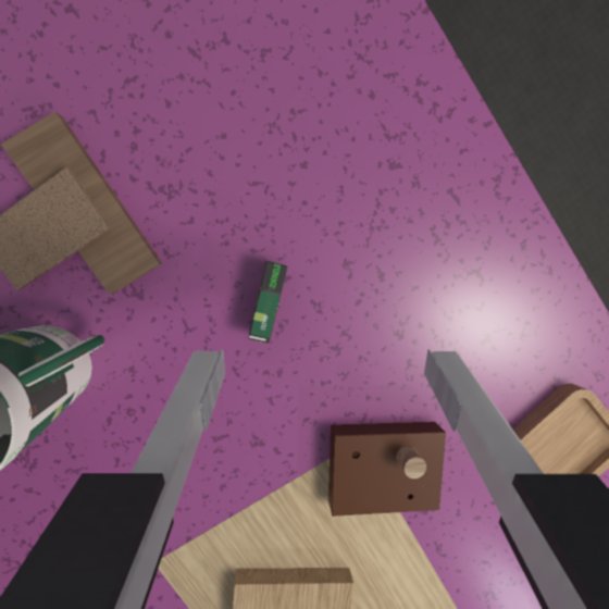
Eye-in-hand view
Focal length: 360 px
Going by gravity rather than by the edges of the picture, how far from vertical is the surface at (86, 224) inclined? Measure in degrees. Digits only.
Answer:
80
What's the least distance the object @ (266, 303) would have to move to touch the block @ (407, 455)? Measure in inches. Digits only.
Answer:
4.2
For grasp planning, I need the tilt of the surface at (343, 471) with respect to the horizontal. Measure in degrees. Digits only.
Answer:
0
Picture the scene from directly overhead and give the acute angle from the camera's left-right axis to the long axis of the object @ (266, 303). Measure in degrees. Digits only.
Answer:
76
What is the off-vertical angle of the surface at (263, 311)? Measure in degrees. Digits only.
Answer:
90
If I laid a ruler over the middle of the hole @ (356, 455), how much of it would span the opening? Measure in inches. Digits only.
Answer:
0.3
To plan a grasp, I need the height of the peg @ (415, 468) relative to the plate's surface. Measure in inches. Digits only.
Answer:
0.8
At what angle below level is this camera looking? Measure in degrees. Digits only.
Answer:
80
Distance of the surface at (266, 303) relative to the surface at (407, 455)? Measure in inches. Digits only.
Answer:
7.3
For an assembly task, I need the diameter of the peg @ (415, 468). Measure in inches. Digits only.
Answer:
0.8
